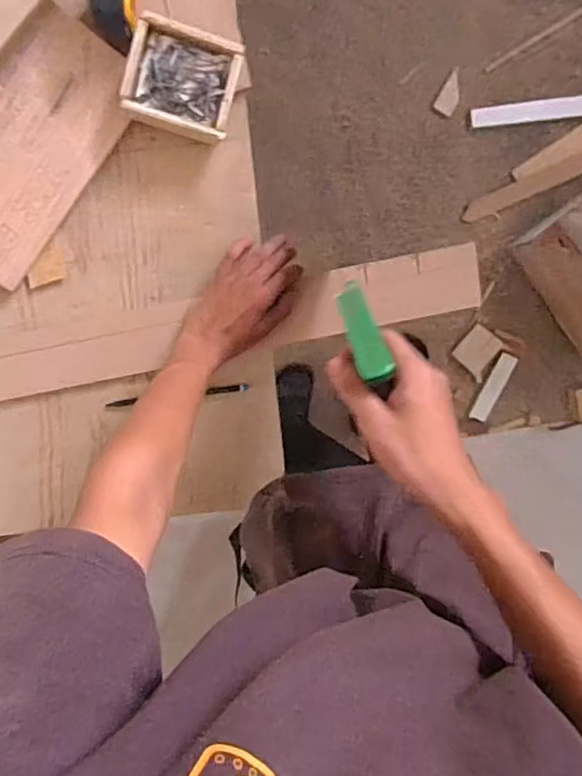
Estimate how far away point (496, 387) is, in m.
1.459
